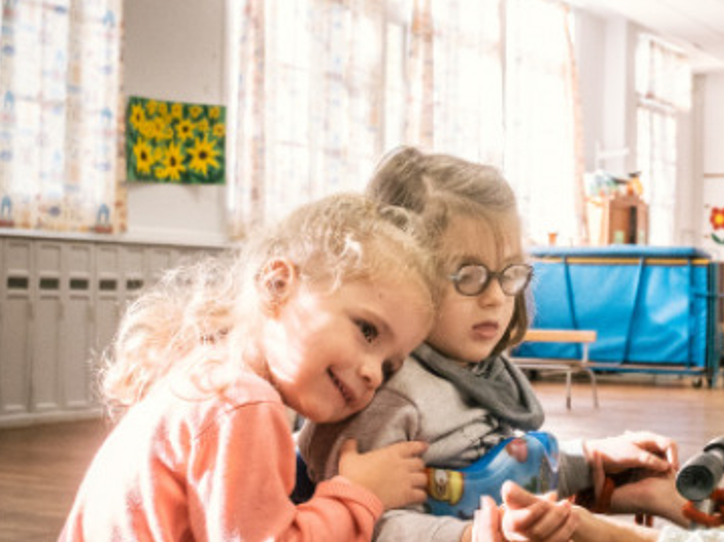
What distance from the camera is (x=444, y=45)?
10924 millimetres

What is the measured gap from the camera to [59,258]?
7130mm

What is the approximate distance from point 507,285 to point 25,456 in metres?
4.45

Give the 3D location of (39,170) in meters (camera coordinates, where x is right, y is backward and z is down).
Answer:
(-1.71, -7.00, -0.53)

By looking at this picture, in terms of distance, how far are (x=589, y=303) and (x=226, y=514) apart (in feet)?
30.3

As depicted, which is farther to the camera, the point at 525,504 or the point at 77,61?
the point at 77,61

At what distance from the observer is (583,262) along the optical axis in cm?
1034

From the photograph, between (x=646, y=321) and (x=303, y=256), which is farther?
(x=646, y=321)

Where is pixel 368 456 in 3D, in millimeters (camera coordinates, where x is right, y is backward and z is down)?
(7, -1339, 192)

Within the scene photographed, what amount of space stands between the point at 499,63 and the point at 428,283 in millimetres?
10582

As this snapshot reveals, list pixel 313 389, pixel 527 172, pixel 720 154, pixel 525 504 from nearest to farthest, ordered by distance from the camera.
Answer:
pixel 525 504
pixel 313 389
pixel 527 172
pixel 720 154

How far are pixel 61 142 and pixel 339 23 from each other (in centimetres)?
297

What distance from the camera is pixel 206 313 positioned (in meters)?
1.48

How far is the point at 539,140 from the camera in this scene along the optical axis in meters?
12.4

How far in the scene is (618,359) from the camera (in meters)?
10.2

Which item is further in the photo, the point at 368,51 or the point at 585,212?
the point at 585,212

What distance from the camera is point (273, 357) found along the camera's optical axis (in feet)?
4.55

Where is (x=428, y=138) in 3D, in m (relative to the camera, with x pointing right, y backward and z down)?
(0.55, -10.52, -1.08)

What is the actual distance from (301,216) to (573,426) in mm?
5574

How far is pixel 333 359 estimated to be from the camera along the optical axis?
1348 mm

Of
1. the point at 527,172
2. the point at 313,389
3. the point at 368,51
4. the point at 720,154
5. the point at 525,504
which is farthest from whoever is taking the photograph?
the point at 720,154

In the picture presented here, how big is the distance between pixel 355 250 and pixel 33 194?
590 centimetres

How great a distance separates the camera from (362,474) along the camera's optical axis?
1314mm
